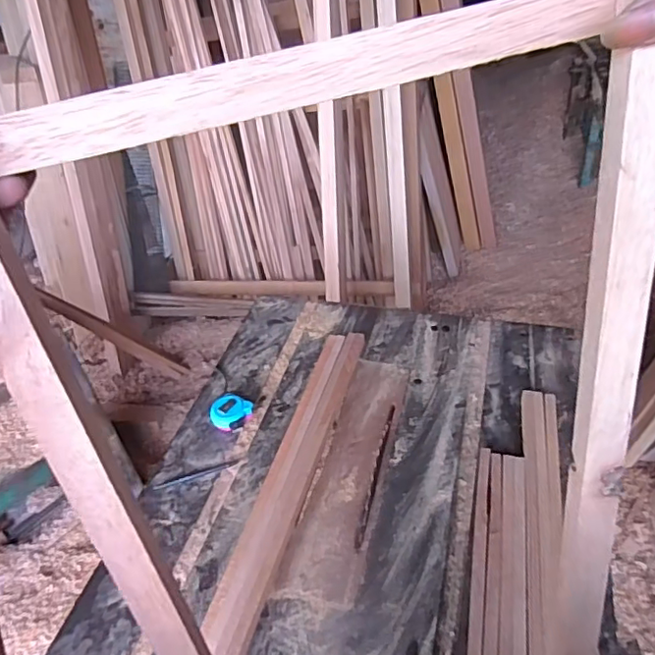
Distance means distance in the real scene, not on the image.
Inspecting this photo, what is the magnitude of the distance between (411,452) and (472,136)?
1.58 m

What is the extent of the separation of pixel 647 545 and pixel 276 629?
1.15m

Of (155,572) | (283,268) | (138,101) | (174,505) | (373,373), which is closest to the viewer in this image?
(138,101)

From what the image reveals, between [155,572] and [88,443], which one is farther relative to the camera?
[155,572]

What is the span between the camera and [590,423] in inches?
12.51

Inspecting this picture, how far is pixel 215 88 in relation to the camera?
0.23 metres

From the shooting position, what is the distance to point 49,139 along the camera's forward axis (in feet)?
0.78

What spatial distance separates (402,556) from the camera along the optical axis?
826 millimetres

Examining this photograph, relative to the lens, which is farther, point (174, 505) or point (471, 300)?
point (471, 300)

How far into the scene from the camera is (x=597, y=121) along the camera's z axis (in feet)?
8.11

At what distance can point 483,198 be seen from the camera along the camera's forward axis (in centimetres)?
231.3

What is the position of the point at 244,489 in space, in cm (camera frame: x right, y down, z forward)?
(-13.5, 26.0, 93.8)

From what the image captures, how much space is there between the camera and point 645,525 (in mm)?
1525

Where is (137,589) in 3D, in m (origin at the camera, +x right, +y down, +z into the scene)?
(-0.106, 0.146, 0.329)

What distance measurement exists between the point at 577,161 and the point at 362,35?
2672mm

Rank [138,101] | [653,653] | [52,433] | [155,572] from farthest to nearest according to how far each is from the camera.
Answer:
1. [653,653]
2. [155,572]
3. [52,433]
4. [138,101]

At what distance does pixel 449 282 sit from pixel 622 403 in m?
2.05

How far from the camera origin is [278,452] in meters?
0.96

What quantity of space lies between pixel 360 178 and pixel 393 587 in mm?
1439

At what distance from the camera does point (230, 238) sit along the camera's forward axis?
2177 mm

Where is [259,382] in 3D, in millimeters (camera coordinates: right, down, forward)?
(-132, 104, 1114)

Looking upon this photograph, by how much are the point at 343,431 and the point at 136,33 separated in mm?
1685
